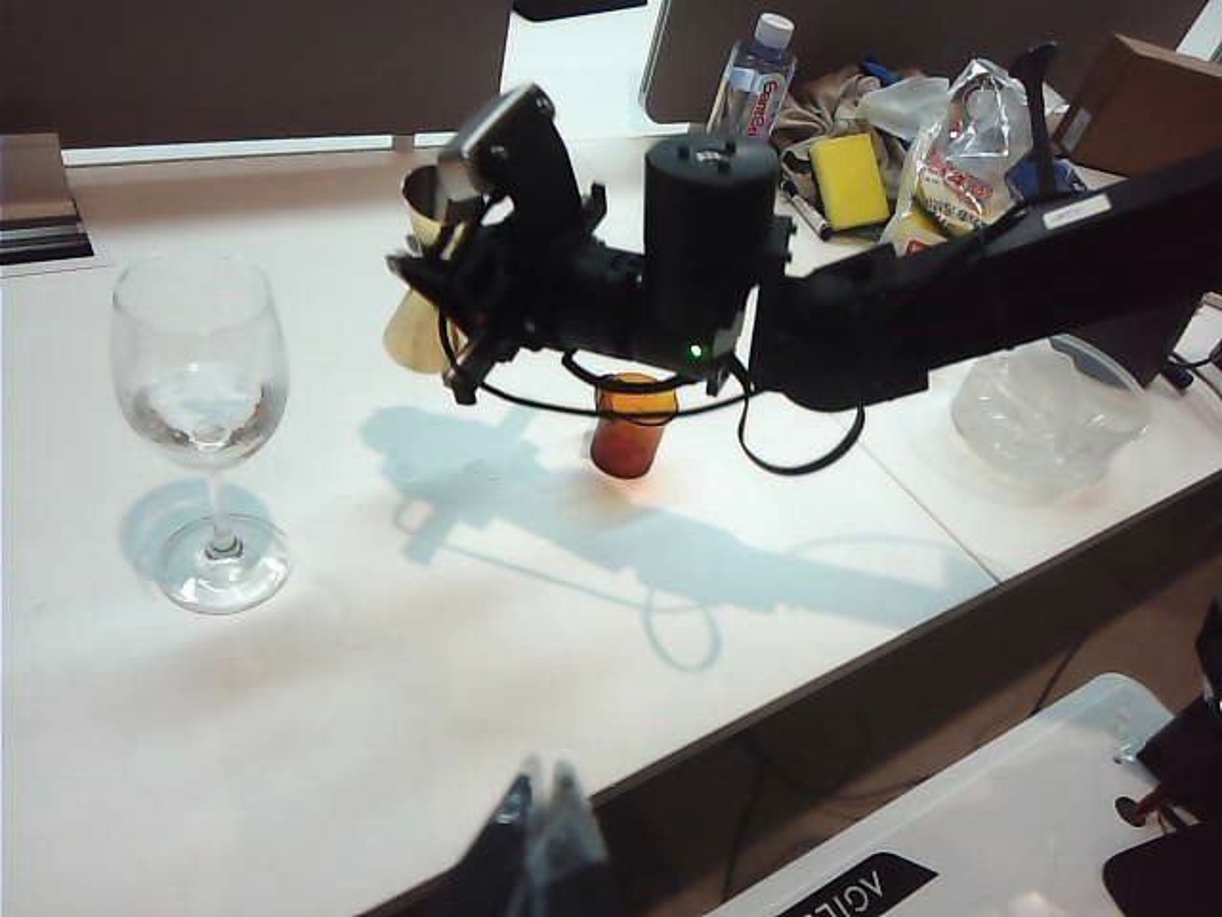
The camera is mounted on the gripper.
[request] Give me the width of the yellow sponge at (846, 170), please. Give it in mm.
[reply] about 72 millimeters
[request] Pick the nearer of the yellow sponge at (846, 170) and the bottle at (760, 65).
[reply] the bottle
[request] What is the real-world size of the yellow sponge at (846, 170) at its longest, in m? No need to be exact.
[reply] about 0.10 meters
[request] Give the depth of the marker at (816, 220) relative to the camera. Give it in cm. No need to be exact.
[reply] about 103 centimeters
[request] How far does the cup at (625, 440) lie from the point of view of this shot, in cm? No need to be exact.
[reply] about 64 centimeters
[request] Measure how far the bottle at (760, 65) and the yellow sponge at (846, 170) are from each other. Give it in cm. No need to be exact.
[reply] about 26 centimeters
